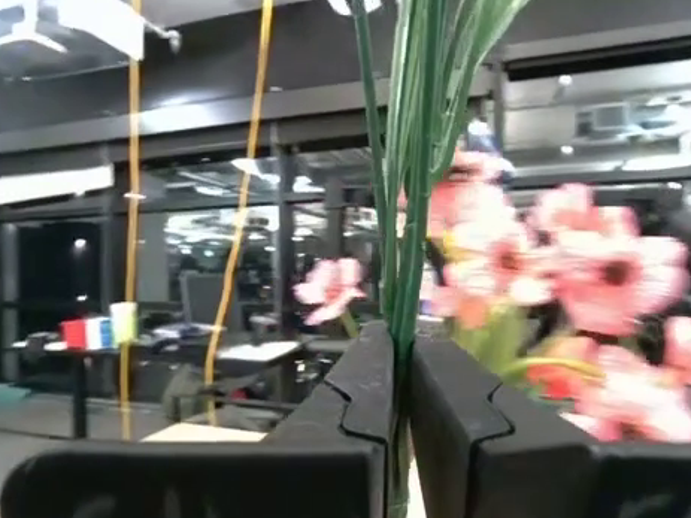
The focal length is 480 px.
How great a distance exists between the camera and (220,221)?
3.600m

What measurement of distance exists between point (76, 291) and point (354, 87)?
254.9 centimetres

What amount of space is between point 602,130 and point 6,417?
15.096 ft

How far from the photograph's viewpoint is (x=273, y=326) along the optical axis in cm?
339.8

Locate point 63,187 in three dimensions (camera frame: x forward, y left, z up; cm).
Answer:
(358.7, 211.9, 53.8)

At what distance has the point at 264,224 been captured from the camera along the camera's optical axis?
137.99 inches

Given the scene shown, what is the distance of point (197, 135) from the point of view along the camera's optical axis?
3496mm

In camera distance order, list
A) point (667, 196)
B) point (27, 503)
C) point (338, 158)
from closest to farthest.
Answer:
1. point (27, 503)
2. point (667, 196)
3. point (338, 158)

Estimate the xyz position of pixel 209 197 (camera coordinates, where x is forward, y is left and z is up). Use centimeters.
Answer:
(361.6, 101.9, 45.8)

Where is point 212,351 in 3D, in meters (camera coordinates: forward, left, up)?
(2.052, 0.568, -0.396)

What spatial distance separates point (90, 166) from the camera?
354.8 centimetres

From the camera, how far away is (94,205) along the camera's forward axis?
3588 mm

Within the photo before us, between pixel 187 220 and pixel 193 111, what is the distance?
0.799 metres

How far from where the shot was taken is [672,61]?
2882mm

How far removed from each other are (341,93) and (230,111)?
81.5cm

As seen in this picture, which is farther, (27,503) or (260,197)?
(260,197)

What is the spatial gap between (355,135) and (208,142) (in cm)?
110.0

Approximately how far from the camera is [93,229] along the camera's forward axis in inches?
142.34

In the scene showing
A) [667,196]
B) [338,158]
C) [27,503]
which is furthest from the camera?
[338,158]

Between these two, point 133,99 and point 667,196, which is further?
point 133,99

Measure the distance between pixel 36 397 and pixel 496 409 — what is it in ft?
15.363

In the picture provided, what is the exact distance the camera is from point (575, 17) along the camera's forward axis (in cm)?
283.1

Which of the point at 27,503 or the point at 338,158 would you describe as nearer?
the point at 27,503
